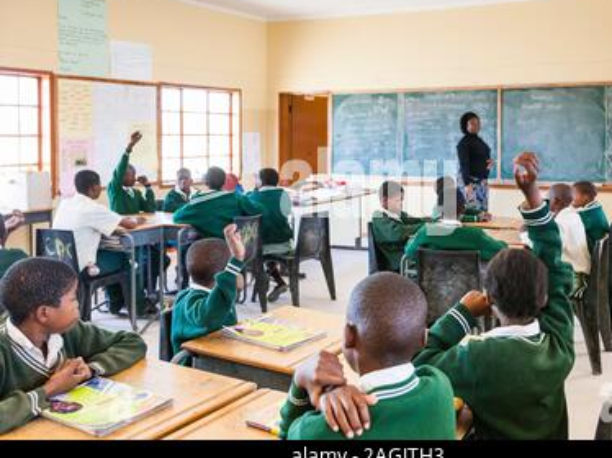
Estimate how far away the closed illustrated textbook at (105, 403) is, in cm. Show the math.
Edges: (41, 414), (171, 399)
Actual size ≈ 31.2 cm
Apparent size = sqrt((171 - 41)^2 + (414 - 399)^2) = 131 px
Focal length ≈ 650 px
Distance = focal length * actual size / apparent size = 650 * 31.2 / 131 = 154.8 cm
